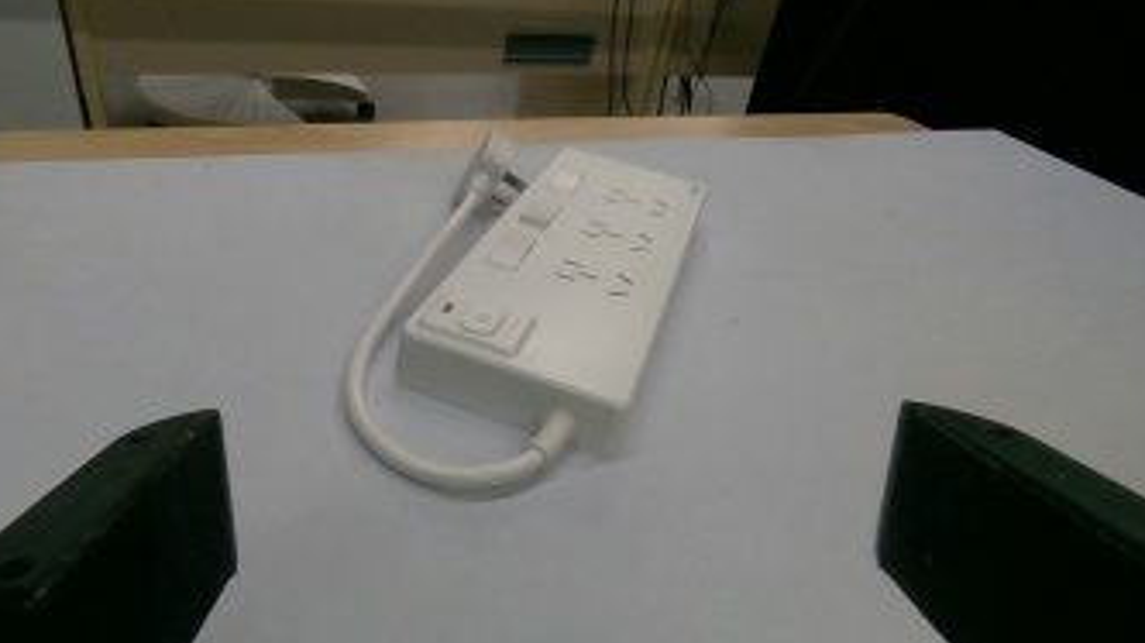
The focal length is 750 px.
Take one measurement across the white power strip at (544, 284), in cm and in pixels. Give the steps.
Actual span: about 8.4 cm
Edge pixels: (464, 257), (659, 323)
Span in pixels = sqrt((659 - 464)^2 + (323 - 257)^2) = 206 px
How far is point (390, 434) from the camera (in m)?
0.262
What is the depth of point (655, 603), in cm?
22.1
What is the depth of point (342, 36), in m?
1.405
